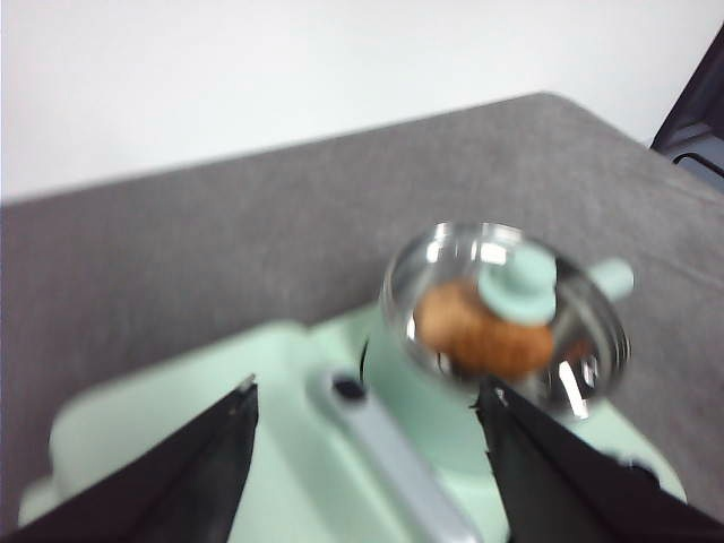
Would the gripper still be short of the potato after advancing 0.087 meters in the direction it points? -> Yes
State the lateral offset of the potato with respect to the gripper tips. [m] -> Right 0.071 meters
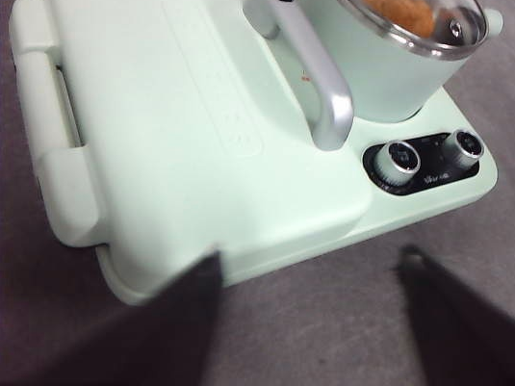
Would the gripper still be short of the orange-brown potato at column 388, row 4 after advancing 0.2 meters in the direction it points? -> Yes
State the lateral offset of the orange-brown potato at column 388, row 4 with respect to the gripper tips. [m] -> Right 0.062 meters
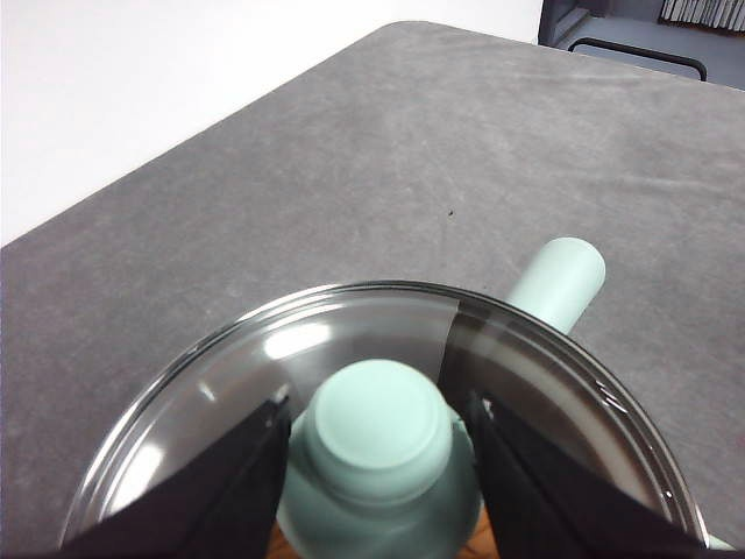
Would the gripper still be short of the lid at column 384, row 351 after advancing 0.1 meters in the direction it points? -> No
